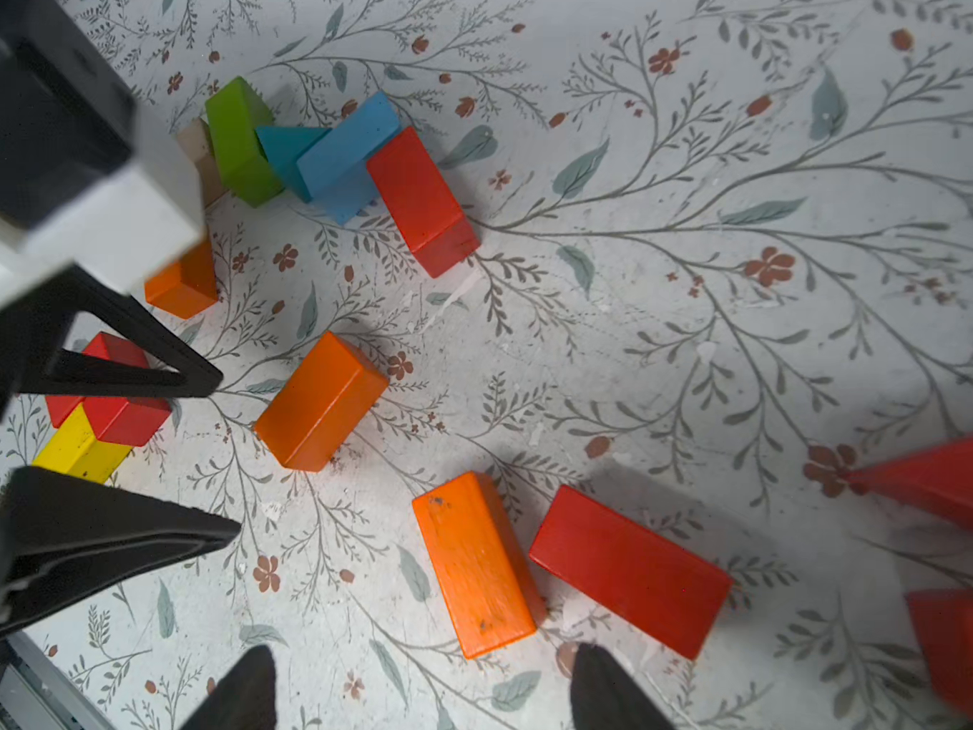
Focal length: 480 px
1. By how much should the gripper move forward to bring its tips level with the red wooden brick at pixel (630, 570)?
0.061 m
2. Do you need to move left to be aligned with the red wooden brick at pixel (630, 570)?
no
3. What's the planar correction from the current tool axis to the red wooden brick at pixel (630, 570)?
right: 0.068 m and down: 0.034 m
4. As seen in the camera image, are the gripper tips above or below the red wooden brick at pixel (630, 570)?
below
